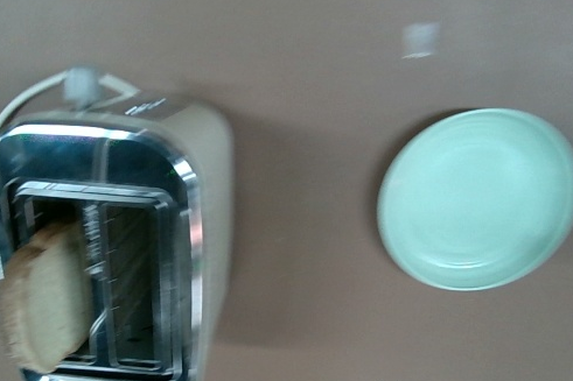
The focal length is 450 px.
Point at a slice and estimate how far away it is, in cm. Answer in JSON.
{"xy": [46, 295], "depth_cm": 31.4}
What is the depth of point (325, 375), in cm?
58.0
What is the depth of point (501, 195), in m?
0.476
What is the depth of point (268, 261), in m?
0.524
